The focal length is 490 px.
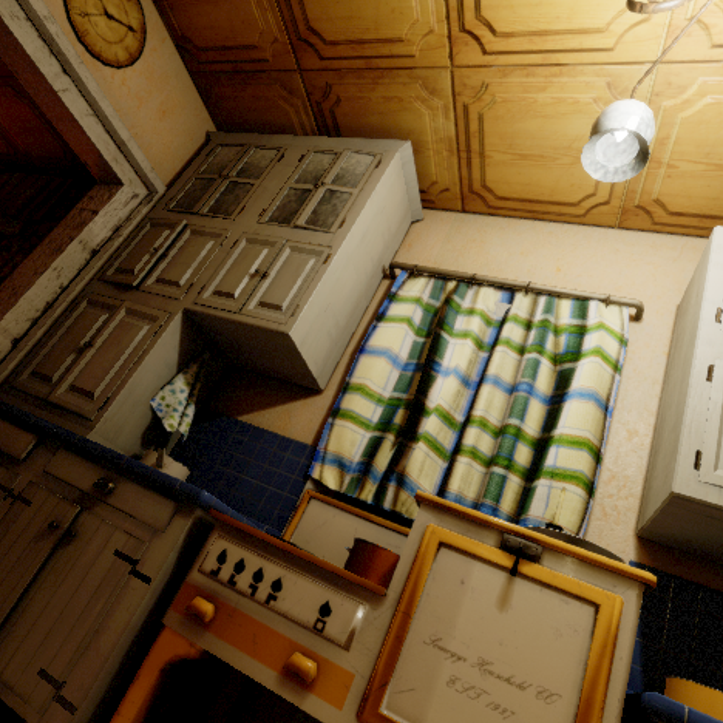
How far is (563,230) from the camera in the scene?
8.94 feet

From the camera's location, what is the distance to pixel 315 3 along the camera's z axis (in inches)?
91.6

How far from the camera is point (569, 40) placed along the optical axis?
203 centimetres

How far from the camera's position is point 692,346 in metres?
1.72

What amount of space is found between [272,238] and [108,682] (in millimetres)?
1883

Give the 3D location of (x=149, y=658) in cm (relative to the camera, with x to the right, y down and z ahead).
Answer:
(-60, 84, 137)

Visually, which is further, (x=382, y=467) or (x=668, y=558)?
(x=382, y=467)

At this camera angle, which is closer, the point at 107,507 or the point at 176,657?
the point at 176,657

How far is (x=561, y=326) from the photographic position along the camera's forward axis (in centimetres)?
231

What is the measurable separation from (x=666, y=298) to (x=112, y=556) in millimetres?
2529

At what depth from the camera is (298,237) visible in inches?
95.7

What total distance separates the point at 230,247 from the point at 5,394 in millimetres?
1257

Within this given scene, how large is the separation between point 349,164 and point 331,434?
1441mm

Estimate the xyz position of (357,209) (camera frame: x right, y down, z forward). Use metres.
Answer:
(-0.02, -0.74, 2.44)

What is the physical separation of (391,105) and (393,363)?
135cm

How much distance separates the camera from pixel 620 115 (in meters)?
1.64

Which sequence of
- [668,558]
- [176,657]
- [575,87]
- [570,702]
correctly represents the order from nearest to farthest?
[570,702], [176,657], [668,558], [575,87]

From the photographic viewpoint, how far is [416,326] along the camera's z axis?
2541 millimetres

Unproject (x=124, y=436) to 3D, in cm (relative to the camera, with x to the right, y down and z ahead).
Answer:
(-107, 34, 220)

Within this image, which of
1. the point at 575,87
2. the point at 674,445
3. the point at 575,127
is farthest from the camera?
the point at 575,127

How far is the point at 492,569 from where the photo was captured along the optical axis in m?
1.29

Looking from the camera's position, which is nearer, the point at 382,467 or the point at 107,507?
the point at 107,507

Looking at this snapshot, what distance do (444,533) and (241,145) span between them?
8.55 feet
